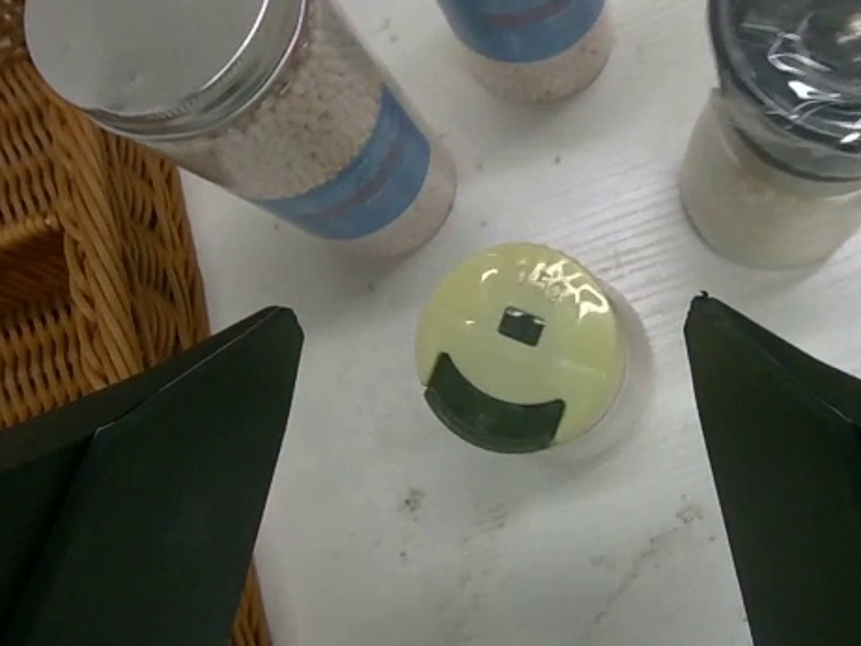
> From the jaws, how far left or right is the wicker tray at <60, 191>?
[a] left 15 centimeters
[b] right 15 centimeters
a
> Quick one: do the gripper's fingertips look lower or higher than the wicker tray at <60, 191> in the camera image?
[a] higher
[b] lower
b
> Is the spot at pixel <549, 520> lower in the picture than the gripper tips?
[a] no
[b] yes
b
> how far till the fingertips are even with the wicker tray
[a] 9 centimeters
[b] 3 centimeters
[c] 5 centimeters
a
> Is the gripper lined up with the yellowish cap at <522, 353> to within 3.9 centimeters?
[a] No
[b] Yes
b
